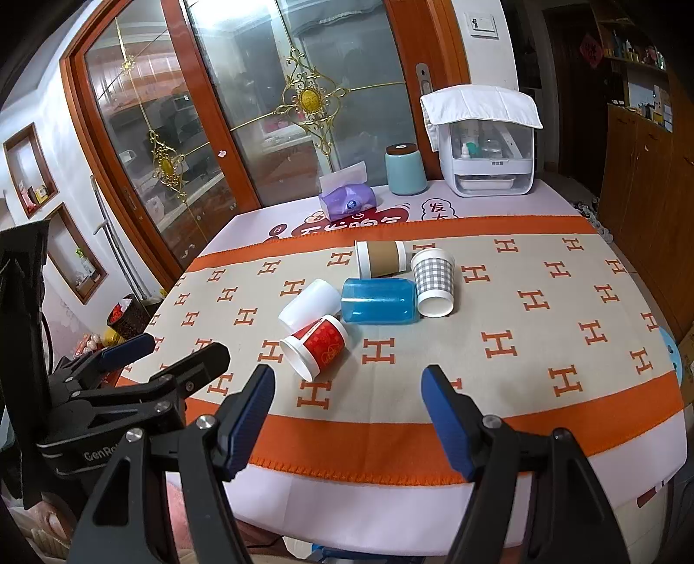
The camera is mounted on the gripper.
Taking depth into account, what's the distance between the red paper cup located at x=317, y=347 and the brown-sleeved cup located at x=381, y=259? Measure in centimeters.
around 19.1 centimeters
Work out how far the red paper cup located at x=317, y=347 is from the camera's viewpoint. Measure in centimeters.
around 33.3 centimeters
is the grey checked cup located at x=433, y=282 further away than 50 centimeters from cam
no
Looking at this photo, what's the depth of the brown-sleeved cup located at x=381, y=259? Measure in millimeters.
around 440 millimeters
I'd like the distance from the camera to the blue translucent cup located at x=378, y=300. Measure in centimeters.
around 37.2 centimeters
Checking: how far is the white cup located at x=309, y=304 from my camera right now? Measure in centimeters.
around 39.8 centimeters
